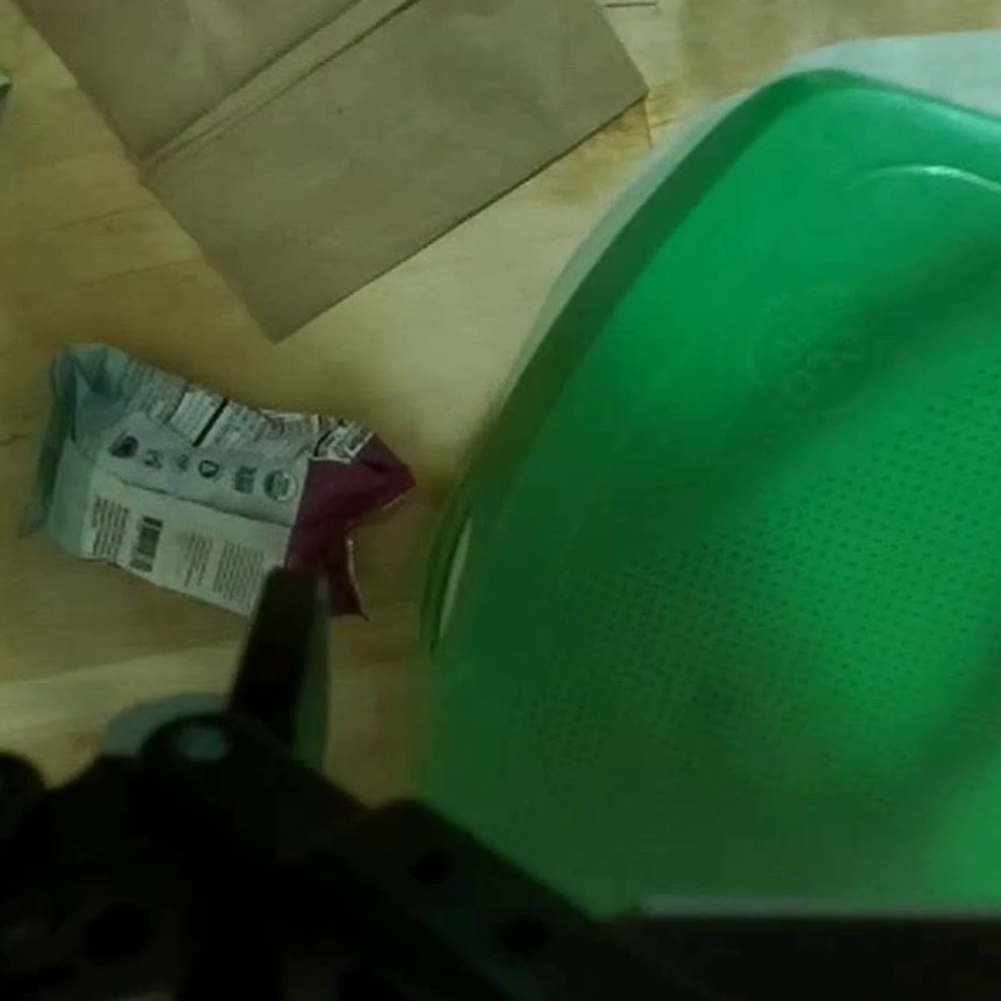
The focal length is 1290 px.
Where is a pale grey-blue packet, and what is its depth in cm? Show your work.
Location: (197, 482)
Endpoints: (45, 440), (353, 536)
Size in pixels = sqrt((353 - 45)**2 + (536 - 440)**2) = 323 px
Physical size ~ 12.2 cm
Distance from the camera = focal length * physical size / size in pixels = 1290 * 12.2 / 323 = 48.7 cm
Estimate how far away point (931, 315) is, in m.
0.254
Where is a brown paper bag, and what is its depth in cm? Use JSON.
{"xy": [346, 67], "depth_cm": 45.5}
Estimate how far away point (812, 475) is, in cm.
26.7
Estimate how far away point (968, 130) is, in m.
0.244
